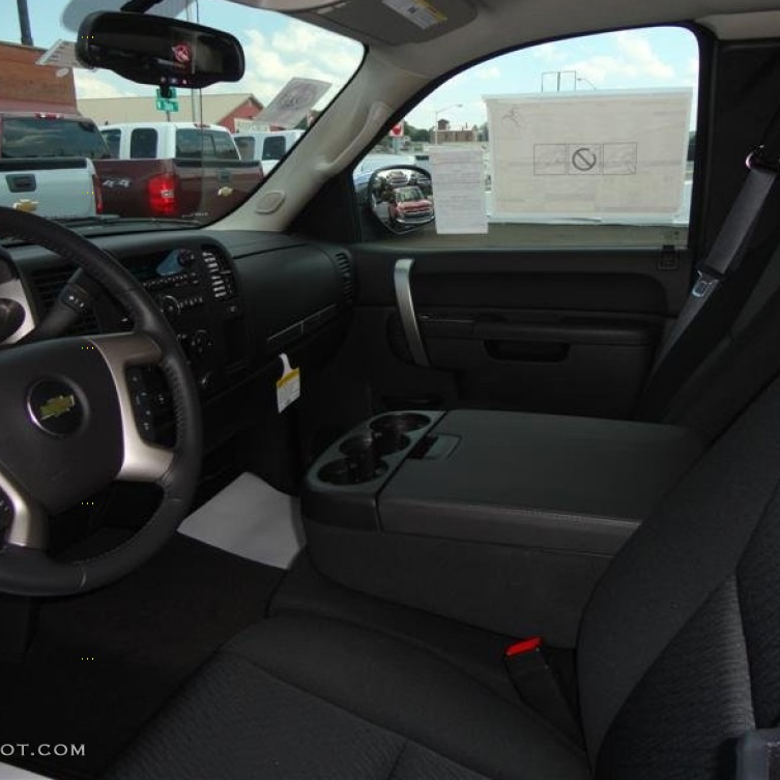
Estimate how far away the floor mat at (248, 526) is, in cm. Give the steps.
Endpoints: (191, 514), (298, 555)
Physical span ~ 34.8 cm
Apparent span = sqrt((298 - 191)**2 + (555 - 514)**2) = 115 px
Focal length ~ 760 px
Depth = focal length * physical span / apparent span = 760 * 34.8 / 115 = 230.0 cm
